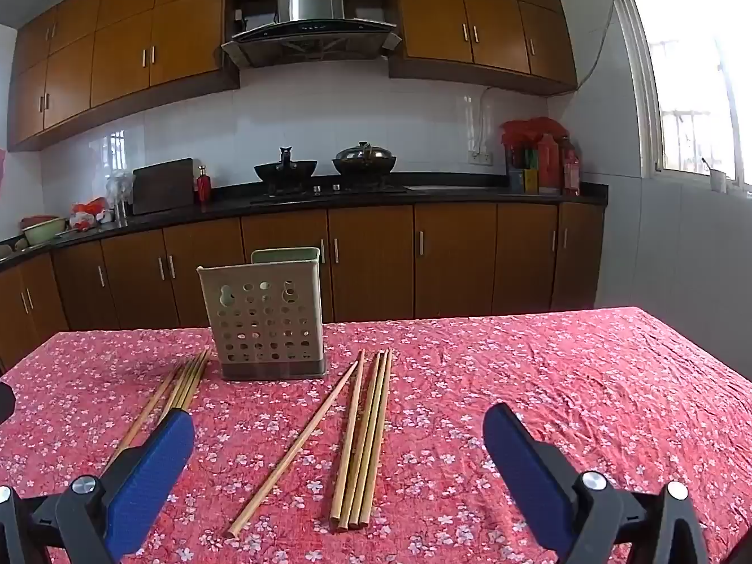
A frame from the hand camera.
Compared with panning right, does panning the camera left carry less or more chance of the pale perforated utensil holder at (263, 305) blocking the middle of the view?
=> more
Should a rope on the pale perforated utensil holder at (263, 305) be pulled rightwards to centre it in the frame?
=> yes
